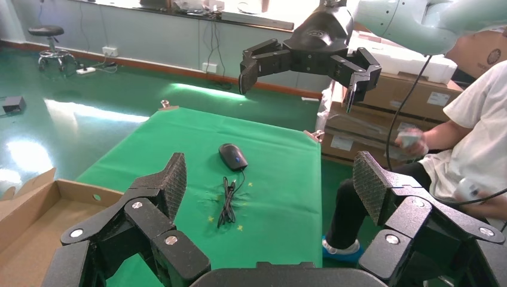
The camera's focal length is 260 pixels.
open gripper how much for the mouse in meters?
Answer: around 0.058 m
